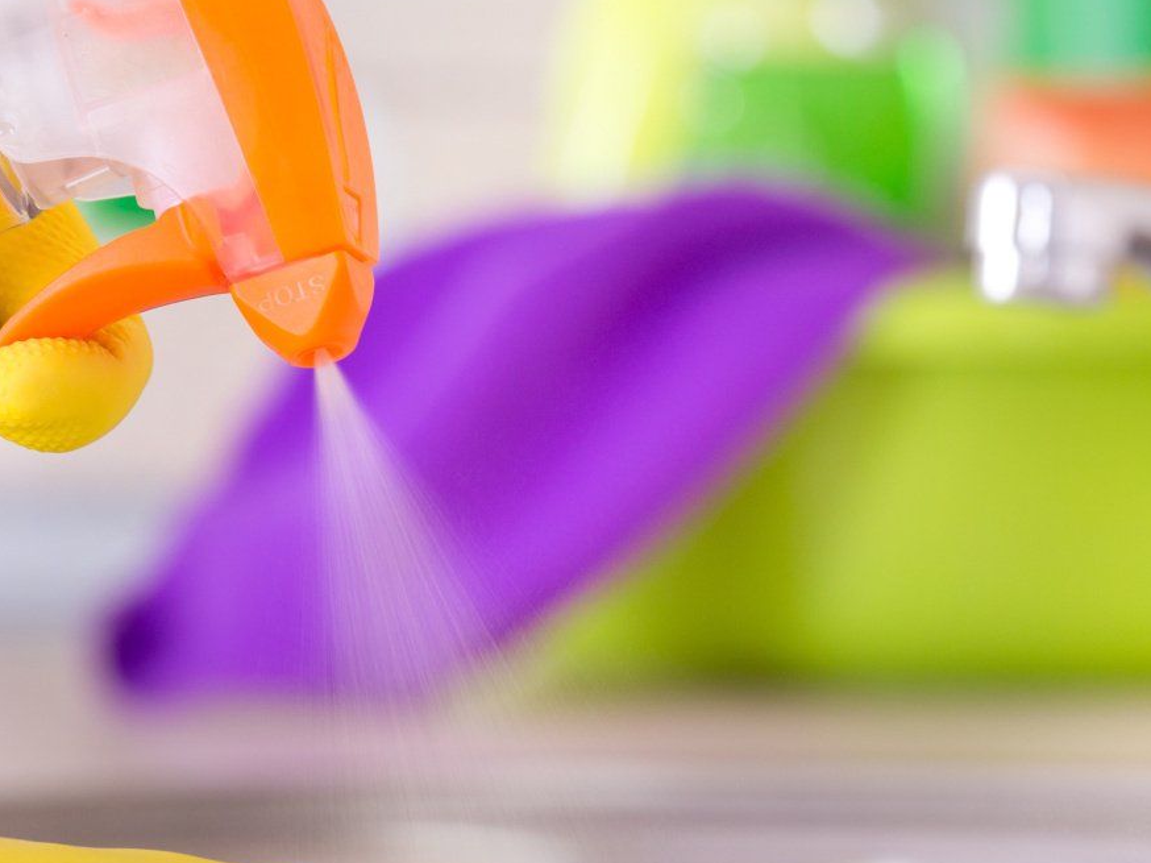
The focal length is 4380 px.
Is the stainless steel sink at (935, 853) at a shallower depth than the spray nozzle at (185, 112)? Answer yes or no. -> No
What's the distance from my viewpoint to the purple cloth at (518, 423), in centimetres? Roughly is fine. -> 121
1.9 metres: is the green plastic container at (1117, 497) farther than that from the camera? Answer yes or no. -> No
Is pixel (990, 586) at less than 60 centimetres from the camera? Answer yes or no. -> No
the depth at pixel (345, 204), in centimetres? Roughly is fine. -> 67
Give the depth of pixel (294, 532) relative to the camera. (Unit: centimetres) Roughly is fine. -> 122
